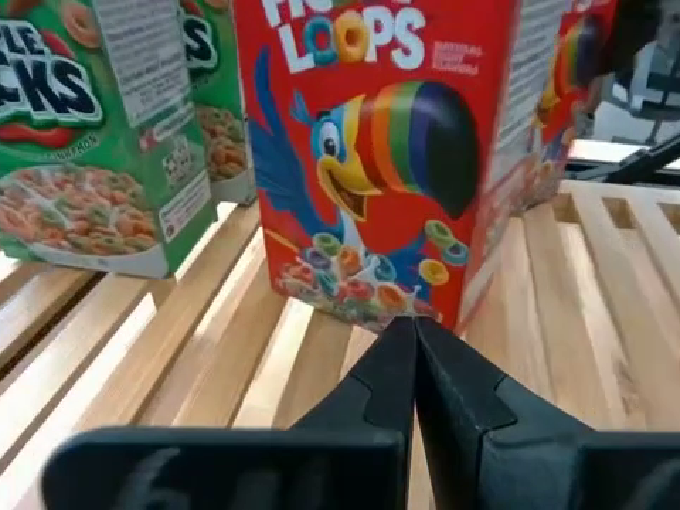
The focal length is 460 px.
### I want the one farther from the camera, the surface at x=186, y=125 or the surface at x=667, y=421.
The surface at x=186, y=125

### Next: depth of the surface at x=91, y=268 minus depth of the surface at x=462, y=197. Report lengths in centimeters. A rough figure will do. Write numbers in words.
Eight centimetres

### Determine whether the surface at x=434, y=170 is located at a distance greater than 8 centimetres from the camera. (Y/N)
Y

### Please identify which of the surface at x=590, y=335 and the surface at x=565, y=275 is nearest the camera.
The surface at x=590, y=335

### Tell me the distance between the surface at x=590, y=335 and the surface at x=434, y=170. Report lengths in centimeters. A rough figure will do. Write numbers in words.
Nine centimetres

